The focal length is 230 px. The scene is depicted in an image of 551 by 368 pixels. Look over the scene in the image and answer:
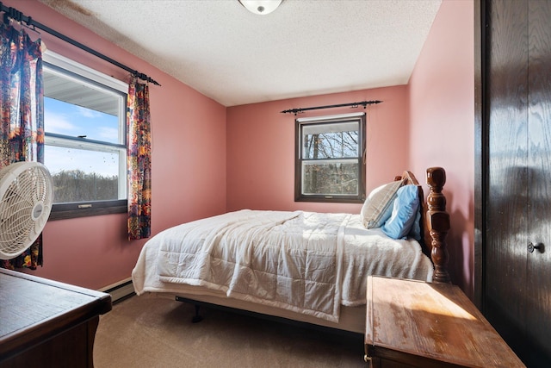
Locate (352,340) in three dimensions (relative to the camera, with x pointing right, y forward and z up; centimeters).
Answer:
(56, 167, -114)

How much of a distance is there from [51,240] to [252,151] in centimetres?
271

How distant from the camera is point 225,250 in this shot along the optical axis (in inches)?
66.0

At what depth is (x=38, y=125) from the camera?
65.4 inches

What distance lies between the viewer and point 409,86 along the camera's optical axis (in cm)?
299

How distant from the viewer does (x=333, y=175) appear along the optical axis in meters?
3.54

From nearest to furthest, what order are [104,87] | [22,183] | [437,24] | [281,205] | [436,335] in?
[436,335] → [22,183] → [437,24] → [104,87] → [281,205]

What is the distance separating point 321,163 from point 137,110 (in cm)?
251

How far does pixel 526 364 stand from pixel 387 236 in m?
0.83

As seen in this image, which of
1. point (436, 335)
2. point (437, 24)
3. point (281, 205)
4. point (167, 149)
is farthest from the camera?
point (281, 205)

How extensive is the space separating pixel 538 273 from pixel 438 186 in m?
0.53

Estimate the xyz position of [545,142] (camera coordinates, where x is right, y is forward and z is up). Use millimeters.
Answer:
(841, 715, 129)

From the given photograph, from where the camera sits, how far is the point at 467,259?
1213mm

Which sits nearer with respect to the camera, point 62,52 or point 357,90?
point 62,52

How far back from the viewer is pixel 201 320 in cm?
192

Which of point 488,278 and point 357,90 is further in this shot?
point 357,90

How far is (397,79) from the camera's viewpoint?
3.01 metres

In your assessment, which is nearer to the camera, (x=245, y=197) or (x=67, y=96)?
(x=67, y=96)

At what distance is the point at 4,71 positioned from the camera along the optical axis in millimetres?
1515

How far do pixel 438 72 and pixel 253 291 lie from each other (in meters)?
2.16

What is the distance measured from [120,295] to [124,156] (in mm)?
1407

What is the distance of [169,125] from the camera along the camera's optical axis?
2.90m

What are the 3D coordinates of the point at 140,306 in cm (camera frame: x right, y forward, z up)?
(-126, 215, -114)
